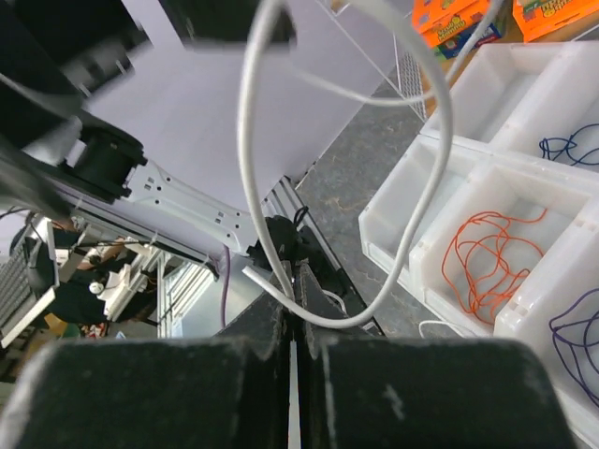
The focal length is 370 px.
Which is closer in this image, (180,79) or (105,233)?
(180,79)

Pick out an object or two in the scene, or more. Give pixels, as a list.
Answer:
- cable (445, 140)

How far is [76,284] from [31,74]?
4.998ft

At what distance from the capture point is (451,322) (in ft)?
1.284

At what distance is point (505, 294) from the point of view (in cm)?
39.3

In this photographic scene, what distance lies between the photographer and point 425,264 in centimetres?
40.9

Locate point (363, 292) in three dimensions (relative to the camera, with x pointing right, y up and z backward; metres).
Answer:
(0.099, -0.101, -0.553)

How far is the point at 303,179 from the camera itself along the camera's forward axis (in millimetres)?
825

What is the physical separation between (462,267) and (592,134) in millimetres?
201

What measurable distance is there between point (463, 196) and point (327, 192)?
14.19 inches

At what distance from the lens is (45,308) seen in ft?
2.286

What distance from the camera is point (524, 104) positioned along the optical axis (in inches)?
15.35

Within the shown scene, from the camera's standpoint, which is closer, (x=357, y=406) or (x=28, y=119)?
(x=357, y=406)

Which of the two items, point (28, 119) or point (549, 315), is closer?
point (28, 119)

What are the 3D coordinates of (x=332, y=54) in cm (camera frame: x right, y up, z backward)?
(7.4, 36.0, -76.9)

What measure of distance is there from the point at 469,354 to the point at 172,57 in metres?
0.781

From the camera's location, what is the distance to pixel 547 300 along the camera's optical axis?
0.303 meters

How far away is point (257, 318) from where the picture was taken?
0.293 ft
